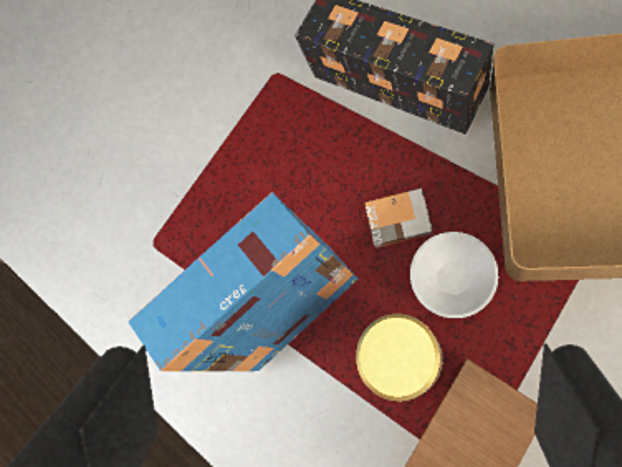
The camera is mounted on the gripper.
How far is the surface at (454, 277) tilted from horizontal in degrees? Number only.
0
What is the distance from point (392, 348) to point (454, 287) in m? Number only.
0.14
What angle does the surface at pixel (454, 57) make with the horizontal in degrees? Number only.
0
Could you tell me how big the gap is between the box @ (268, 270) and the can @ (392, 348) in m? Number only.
0.06
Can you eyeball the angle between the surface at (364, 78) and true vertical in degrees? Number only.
0
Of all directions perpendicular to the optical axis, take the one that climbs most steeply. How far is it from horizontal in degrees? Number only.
21
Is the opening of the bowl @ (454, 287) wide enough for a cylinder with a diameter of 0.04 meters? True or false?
true
